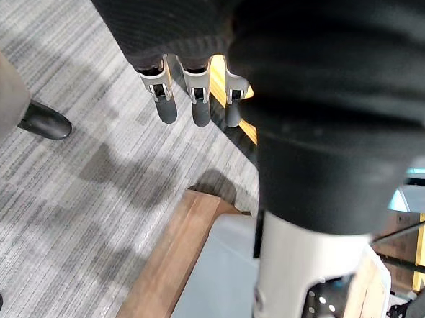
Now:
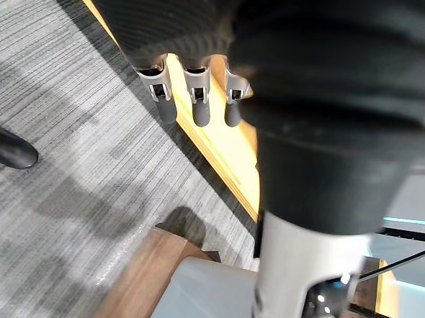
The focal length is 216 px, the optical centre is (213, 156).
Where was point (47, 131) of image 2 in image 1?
[76, 100]
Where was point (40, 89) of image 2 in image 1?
[61, 58]
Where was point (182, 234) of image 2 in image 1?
[215, 193]
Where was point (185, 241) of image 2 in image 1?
[218, 199]
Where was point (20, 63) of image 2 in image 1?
[38, 32]
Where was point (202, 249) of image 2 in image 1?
[235, 207]
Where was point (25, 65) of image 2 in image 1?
[43, 34]
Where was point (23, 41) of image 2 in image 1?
[36, 8]
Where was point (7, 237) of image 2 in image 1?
[57, 203]
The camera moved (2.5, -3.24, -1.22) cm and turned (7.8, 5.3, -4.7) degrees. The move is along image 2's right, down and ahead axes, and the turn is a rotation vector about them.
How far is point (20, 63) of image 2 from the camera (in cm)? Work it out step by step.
In image 1: (38, 32)
Lens distortion: small
Corrected for the turn = (38, 32) rotated by (-7.8, -5.3, 4.7) degrees = (27, 46)
Shift in y = 46 - 63 = -17 px
Pixels from centre = 46 - 156 = -110 px
Depth = (focal length * move down - pixels from centre * move ahead) / shift = (216 * (-3.24) - (-110) * (-1.22)) / (-17) = (-699.84 - 134.2) / (-17) = -834.04 / (-17) = 49.1 cm
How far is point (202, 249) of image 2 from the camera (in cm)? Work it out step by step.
In image 1: (235, 207)
Lens distortion: small
Corrected for the turn = (235, 207) rotated by (-7.8, -5.3, 4.7) degrees = (210, 240)
Shift in y = 240 - 249 = -9 px, too small to triangulate
Estimated depth ~ 82.1 cm
